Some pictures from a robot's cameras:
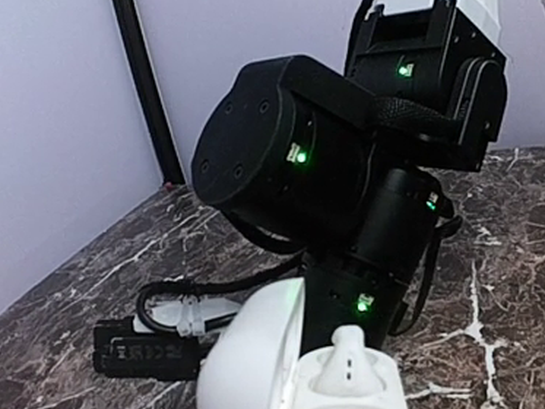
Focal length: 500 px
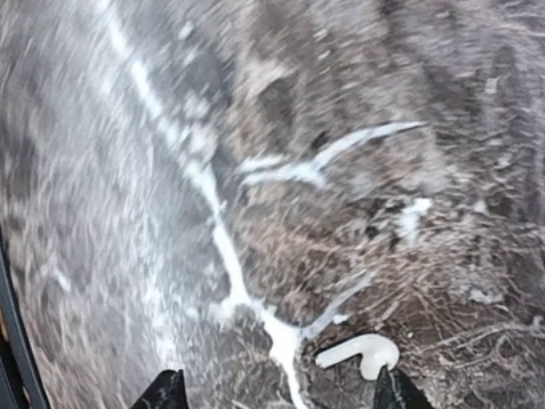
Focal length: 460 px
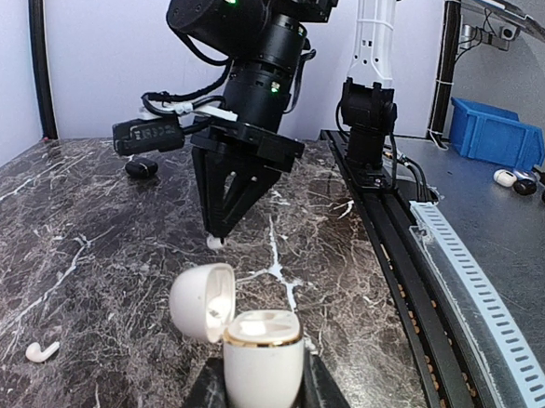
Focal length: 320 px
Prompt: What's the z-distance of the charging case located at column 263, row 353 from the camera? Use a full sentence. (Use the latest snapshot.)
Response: The estimated depth of the charging case located at column 263, row 353 from the camera is 7.2 cm.

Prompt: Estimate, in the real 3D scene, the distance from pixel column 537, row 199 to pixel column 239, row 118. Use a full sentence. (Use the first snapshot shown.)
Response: Measured point to point, pixel column 537, row 199 and pixel column 239, row 118 are 43.5 cm apart.

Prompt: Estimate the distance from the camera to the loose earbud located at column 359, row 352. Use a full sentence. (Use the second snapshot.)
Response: In camera coordinates, the loose earbud located at column 359, row 352 has a depth of 17.1 cm.

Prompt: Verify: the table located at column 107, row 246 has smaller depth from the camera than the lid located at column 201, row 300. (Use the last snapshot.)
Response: Nope.

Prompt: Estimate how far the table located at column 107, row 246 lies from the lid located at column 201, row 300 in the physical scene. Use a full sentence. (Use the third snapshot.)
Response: The Euclidean distance from the lid located at column 201, row 300 to the table located at column 107, row 246 measures 29.8 cm.

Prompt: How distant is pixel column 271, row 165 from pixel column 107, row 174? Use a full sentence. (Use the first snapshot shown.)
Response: The 3D distance between pixel column 107, row 174 and pixel column 271, row 165 comes to 75.5 cm.

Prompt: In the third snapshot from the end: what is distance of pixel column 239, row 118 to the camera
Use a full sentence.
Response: The z-distance from the camera to pixel column 239, row 118 is 20.4 cm.

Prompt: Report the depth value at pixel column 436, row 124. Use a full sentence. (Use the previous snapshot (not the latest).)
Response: The depth of pixel column 436, row 124 is 16.8 cm.

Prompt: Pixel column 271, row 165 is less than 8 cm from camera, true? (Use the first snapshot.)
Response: Nope.

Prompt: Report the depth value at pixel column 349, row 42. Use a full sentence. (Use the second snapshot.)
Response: The distance between the lens and pixel column 349, row 42 is 16.7 cm.

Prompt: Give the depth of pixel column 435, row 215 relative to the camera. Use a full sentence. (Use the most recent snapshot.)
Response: The camera sees pixel column 435, row 215 at a depth of 41.3 cm.

